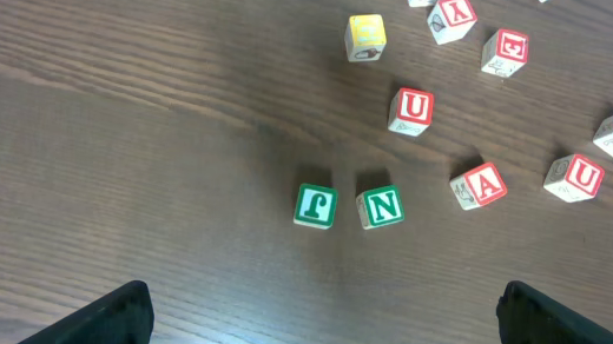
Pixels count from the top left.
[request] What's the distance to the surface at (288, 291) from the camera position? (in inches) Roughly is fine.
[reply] 13 inches
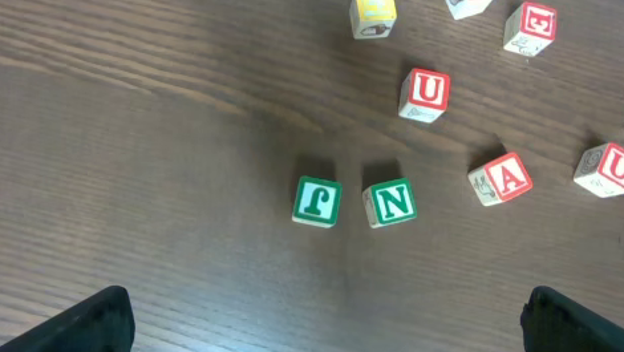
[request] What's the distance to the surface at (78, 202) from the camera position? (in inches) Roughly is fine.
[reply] 13 inches
